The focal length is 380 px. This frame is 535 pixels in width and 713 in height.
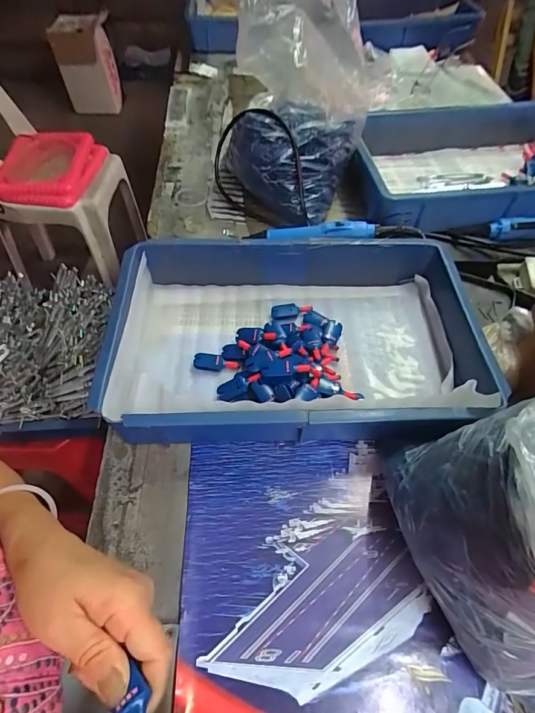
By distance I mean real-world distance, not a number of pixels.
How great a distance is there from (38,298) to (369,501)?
0.630 meters

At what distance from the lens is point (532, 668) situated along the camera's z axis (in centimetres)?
25.6

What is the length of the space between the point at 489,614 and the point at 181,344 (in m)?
0.425

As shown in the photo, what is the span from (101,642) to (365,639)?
0.237 m

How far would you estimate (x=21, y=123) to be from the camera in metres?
1.409

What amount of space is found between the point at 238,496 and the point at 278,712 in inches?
7.46

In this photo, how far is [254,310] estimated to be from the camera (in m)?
0.560

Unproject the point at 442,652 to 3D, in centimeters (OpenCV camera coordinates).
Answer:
(15.6, 26.8, 30.7)

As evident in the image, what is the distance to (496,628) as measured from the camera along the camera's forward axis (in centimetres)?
25.4

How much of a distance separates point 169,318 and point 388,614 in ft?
1.445

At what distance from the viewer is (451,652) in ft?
1.007

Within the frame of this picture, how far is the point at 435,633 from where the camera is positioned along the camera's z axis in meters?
0.316

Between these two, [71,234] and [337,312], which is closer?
[337,312]

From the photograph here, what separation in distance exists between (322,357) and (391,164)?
0.526 metres

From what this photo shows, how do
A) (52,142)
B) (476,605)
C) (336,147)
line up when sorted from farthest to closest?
(52,142) > (336,147) > (476,605)

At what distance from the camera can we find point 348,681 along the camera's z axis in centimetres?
29.3

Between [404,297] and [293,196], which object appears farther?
[293,196]

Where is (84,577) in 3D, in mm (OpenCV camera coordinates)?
(-110, 135, 212)

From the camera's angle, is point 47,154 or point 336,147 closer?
point 336,147

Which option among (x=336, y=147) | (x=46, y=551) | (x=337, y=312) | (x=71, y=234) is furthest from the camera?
(x=71, y=234)

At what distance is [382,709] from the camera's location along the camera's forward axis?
281 mm

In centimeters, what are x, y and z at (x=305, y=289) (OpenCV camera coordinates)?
(5.5, -8.8, 58.3)

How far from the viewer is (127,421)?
0.366 m
